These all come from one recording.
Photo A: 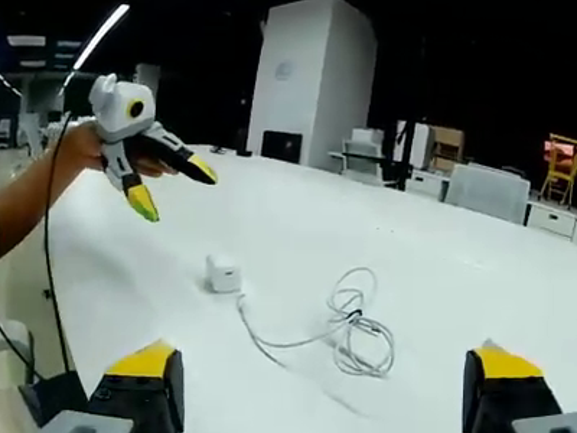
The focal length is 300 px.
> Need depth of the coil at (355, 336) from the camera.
11.4in
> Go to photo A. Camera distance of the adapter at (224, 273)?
13.3in
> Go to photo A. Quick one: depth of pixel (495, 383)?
2.7in
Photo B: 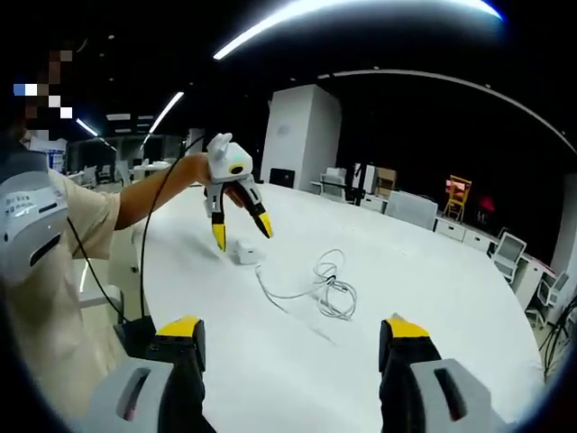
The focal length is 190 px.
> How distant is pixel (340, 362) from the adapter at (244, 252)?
9.2in
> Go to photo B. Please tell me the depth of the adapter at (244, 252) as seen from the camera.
12.9in
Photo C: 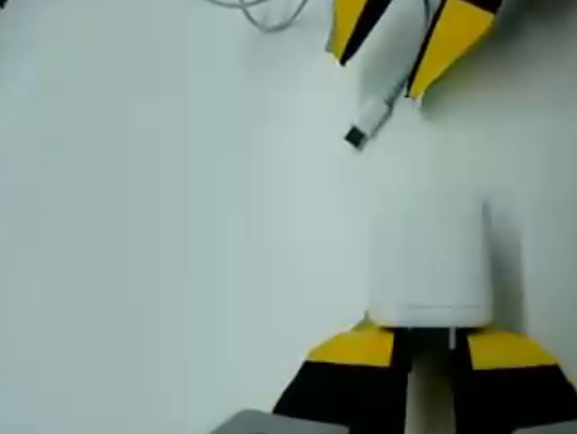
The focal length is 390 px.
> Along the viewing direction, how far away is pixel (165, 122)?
8.8in
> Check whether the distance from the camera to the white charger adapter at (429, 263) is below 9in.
yep
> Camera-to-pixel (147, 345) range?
6.8in
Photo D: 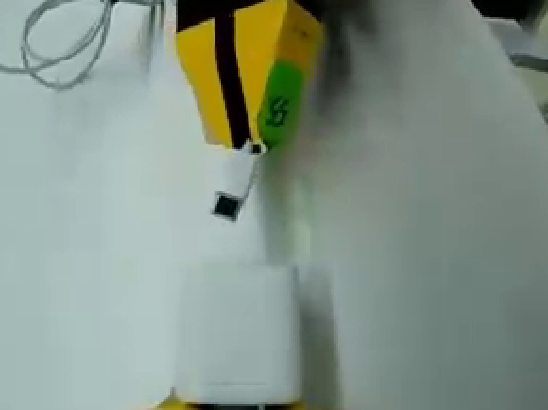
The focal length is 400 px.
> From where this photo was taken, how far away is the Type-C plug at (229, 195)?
4.9in
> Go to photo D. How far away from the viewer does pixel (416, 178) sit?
6.3in
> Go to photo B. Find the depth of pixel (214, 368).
5.3in
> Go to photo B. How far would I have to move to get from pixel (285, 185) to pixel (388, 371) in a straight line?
119.9in
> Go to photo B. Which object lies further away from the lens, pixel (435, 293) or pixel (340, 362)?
pixel (435, 293)
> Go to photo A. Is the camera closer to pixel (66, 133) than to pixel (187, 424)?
nope
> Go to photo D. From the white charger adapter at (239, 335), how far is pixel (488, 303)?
4.0in
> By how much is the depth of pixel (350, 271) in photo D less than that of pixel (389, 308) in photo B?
4.3in
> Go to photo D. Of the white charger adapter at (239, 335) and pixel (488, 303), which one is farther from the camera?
pixel (488, 303)
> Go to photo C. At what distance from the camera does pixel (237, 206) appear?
7.1in
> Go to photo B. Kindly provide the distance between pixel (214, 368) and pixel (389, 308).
10.2in
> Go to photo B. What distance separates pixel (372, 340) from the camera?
7.6in
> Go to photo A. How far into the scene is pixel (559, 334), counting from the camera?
10.5in
